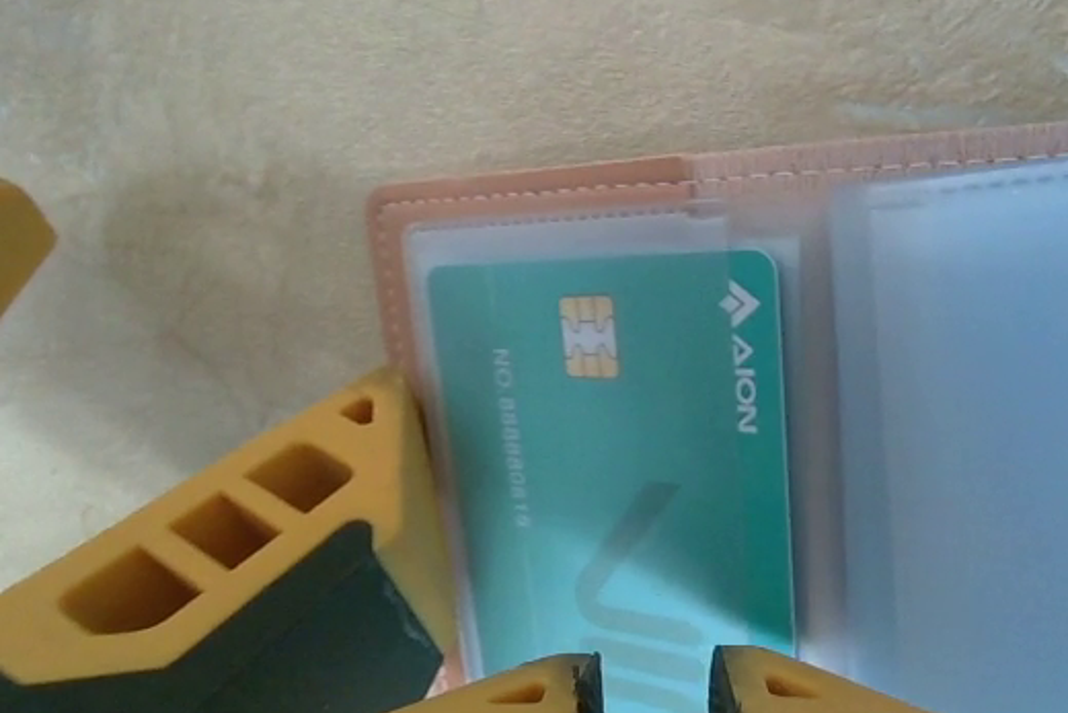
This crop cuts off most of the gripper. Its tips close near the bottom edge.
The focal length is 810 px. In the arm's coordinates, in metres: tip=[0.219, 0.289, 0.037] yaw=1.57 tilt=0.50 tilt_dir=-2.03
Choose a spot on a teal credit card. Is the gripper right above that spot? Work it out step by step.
Teal credit card: pixel (615, 440)
Spot straight below the gripper: (724, 608)
Offset right in the image ~ -0.015 m
Offset up in the image ~ 0.023 m
Image right, in the arm's axes = (cos(yaw), sin(yaw)) = (cos(1.57), sin(1.57)) = (0.001, 1.000)
Image up, in the arm's axes = (-sin(yaw), cos(yaw)) = (-1.000, 0.001)
Move = offset right * image right + offset up * image up = -0.015 * (0.001, 1.000) + 0.023 * (-1.000, 0.001) = (-0.023, -0.015) m
New position = tip + move = (0.219, 0.289) + (-0.023, -0.015) = (0.196, 0.274) m
Length of the move = sqrt((-0.023)**2 + (-0.015)**2) = 0.027 m
Lined up (within 0.02 m)? 0.027 >= 0.02, so no
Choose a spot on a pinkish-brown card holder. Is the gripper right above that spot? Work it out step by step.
Pinkish-brown card holder: pixel (615, 175)
Spot straight below the gripper: (724, 608)
Offset right in the image ~ -0.018 m
Offset up in the image ~ 0.058 m
Image right, in the arm's axes = (cos(yaw), sin(yaw)) = (cos(1.57), sin(1.57)) = (0.001, 1.000)
Image up, in the arm's axes = (-sin(yaw), cos(yaw)) = (-1.000, 0.001)
Move = offset right * image right + offset up * image up = -0.018 * (0.001, 1.000) + 0.058 * (-1.000, 0.001) = (-0.058, -0.018) m
New position = tip + move = (0.219, 0.289) + (-0.058, -0.018) = (0.161, 0.271) m
Length of the move = sqrt((-0.058)**2 + (-0.018)**2) = 0.061 m
Lined up (within 0.02 m)? 0.061 >= 0.02, so no
